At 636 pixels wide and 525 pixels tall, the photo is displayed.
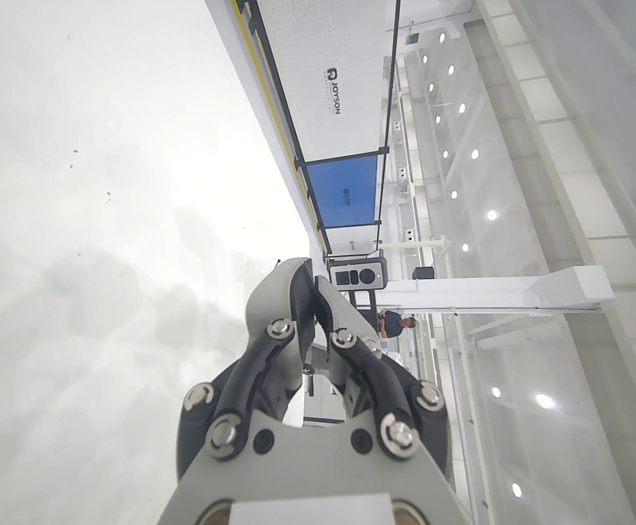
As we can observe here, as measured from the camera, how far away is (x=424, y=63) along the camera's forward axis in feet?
16.64

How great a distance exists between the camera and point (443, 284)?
3.44 metres

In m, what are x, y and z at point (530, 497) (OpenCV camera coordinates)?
(2.745, 3.020, 2.678)

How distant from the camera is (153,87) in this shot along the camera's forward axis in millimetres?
217

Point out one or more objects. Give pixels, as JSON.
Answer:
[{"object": "zip tie", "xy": [279, 260]}]

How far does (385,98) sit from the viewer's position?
2.08 metres

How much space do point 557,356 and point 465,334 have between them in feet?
4.68

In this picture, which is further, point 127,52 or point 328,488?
point 127,52

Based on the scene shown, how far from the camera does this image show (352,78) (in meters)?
1.96

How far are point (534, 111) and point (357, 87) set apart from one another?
2.76 meters

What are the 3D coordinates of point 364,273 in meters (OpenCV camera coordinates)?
(0.053, 0.013, 0.264)

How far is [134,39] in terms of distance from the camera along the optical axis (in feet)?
0.65

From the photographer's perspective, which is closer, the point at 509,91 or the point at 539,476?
the point at 539,476

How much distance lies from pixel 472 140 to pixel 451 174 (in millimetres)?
611

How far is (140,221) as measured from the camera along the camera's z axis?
19.5 cm

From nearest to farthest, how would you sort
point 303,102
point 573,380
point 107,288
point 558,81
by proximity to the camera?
point 107,288 → point 303,102 → point 573,380 → point 558,81

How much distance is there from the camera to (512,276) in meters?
3.38

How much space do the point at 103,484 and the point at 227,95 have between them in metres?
0.44
